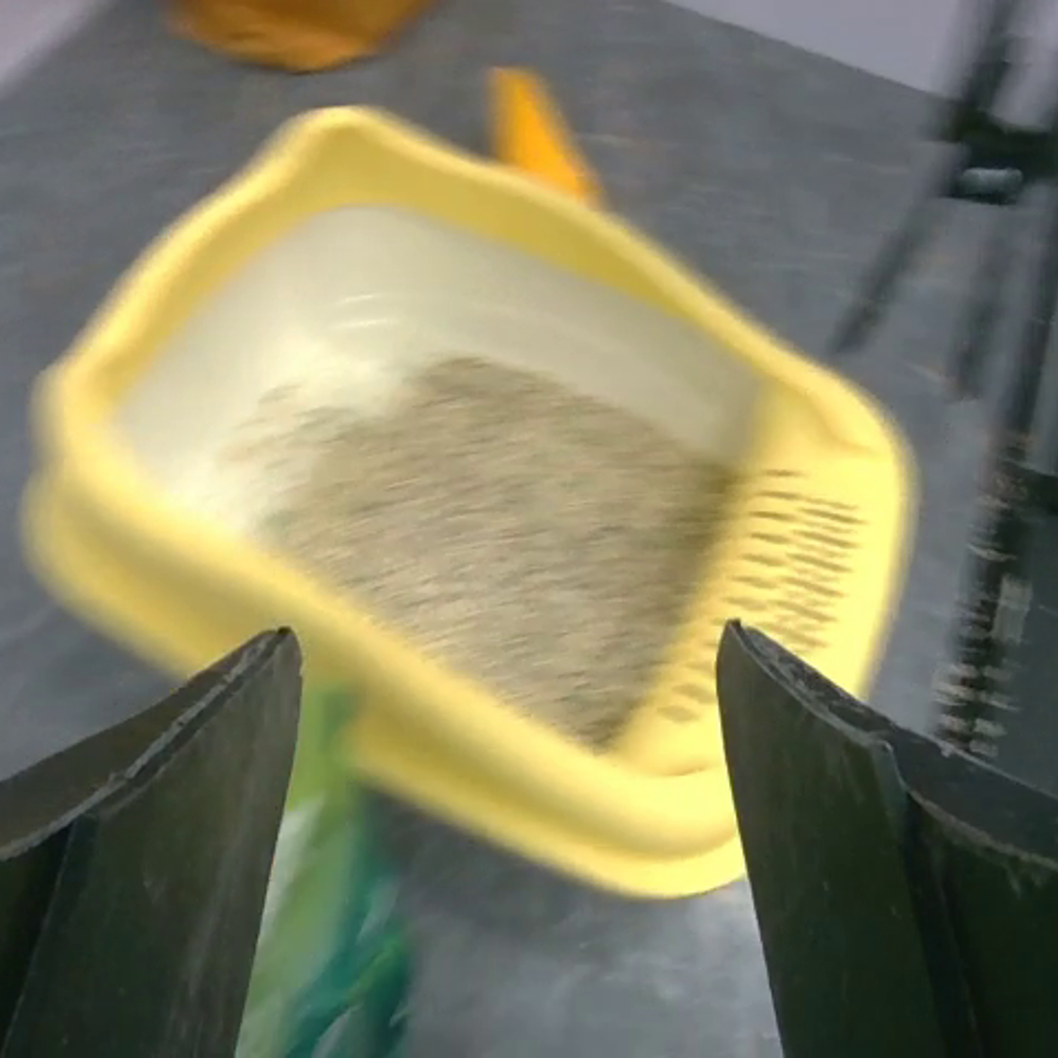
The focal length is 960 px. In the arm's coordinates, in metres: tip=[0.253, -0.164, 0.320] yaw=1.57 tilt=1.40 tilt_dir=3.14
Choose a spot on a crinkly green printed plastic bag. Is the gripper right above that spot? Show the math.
Crinkly green printed plastic bag: pixel (327, 1003)
Spot straight below the gripper: (491, 921)
Offset right in the picture ≈ -0.050 m
Offset up in the picture ≈ -0.040 m
Picture right, in the arm's axes = (cos(yaw), sin(yaw)) = (cos(1.57), sin(1.57)) = (0.001, 1.000)
Picture up, in the arm's axes = (-sin(yaw), cos(yaw)) = (-1.000, 0.001)
Move = offset right * picture right + offset up * picture up = -0.050 * (0.001, 1.000) + (-0.040) * (-1.000, 0.001) = (0.040, -0.050) m
Goal = tip + move = (0.253, -0.164) + (0.040, -0.050) = (0.293, -0.214) m
Length of the move = sqrt(0.040^2 + (-0.050)^2) = 0.064 m
Lined up (within 0.02 m)? 0.064 >= 0.02, so no
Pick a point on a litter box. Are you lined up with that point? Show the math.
Litter box: pixel (378, 247)
Spot straight below the gripper: (491, 921)
Offset right in the picture ≈ -0.067 m
Offset up in the picture ≈ 0.335 m
Picture right, in the arm's axes = (cos(yaw), sin(yaw)) = (cos(1.57), sin(1.57)) = (0.001, 1.000)
Picture up, in the arm's axes = (-sin(yaw), cos(yaw)) = (-1.000, 0.001)
Move = offset right * picture right + offset up * picture up = -0.067 * (0.001, 1.000) + 0.335 * (-1.000, 0.001) = (-0.335, -0.067) m
Goal = tip + move = (0.253, -0.164) + (-0.335, -0.067) = (-0.082, -0.231) m
Length of the move = sqrt((-0.335)^2 + (-0.067)^2) = 0.342 m
Lined up (within 0.02 m)? 0.342 >= 0.02, so no
